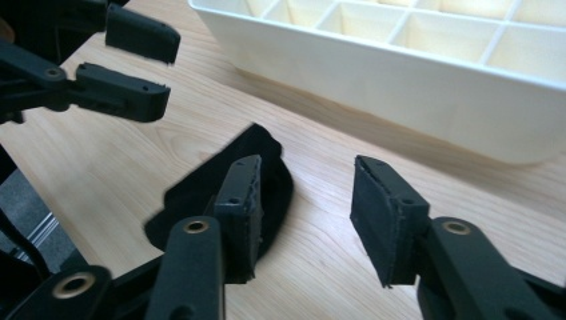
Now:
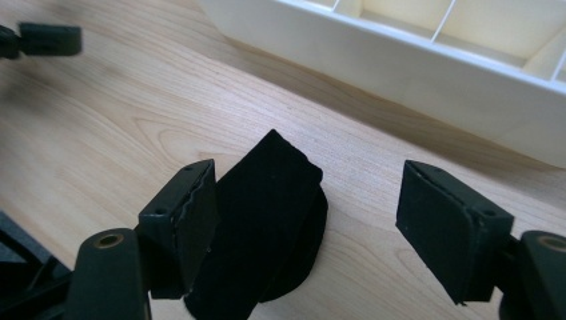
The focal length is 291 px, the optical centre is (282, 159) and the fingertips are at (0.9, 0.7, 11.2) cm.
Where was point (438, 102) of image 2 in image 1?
[391, 101]
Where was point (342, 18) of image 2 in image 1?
[318, 32]
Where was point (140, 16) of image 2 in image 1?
[178, 57]
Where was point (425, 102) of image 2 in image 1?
[383, 104]
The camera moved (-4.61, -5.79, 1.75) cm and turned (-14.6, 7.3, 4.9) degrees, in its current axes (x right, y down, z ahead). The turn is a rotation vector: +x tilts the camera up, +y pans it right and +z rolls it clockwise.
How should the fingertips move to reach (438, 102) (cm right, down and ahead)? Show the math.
Same point in image 1: (391, 101)
Lens distortion: small
Corrected for the turn = (391, 101) rotated by (14.6, -7.3, -4.9) degrees = (349, 14)
Shift in x = 349 - 438 = -89 px
Pixels from centre = 349 - 282 = 67 px
Depth = (focal length * move right - pixels from centre * move ahead) / shift = (291 * (-4.61) - 67 * 1.75) / (-89) = (-1341.51 - 117.25) / (-89) = -1458.76 / (-89) = 16.4 cm
Right of the camera = (x - centre x) * depth / focal length = (438 - 282) * 16.4 / 291 = 8.8 cm
Down from the camera = (y - centre y) * depth / focal length = (102 - 159) * 16.4 / 291 = -3.2 cm
From the fingertips = (right, down, depth) - fingertips = (8.8, -3.2, 16.4) - (0.9, 0.7, 11.2) = (7.9, -3.9, 5.2) cm
Between the fingers? no
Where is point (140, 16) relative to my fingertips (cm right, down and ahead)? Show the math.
Same point in image 1: (178, 57)
Lens distortion: small
Corrected for the turn = (178, 57) rotated by (14.6, -7.3, -4.9) degrees = (102, -33)
Shift in y = -33 - 16 = -49 px
Pixels from centre = -33 - 159 = -192 px
Depth = (focal length * move down - pixels from centre * move ahead) / shift = (291 * (-5.79) - (-192) * 1.75) / (-49) = (-1684.89 - (-336)) / (-49) = -1348.89 / (-49) = 27.5 cm
Right of the camera ~ -13.5 cm
Down from the camera ~ -13.7 cm
From the fingertips = (right, down, depth) - fingertips = (-13.5, -13.7, 27.5) - (0.9, 0.7, 11.2) = (-14.4, -14.4, 16.3) cm
Between the fingers? no
